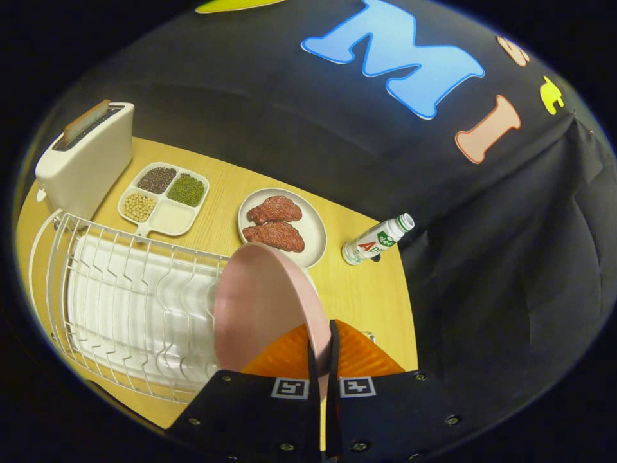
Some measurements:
| the ribbed orange basket at (357, 360) camera range | 0.084 meters |
| pixel (378, 215) depth value | 0.729 meters |
| measured depth of the green label at (376, 239) | 0.431 meters |
| pixel (214, 283) camera depth | 0.317 meters |
| camera range to pixel (285, 200) | 0.498 meters |
| pixel (314, 215)-pixel (254, 232) closer to camera | Pixel (254, 232) |
| pixel (417, 183) depth value | 0.583 meters |
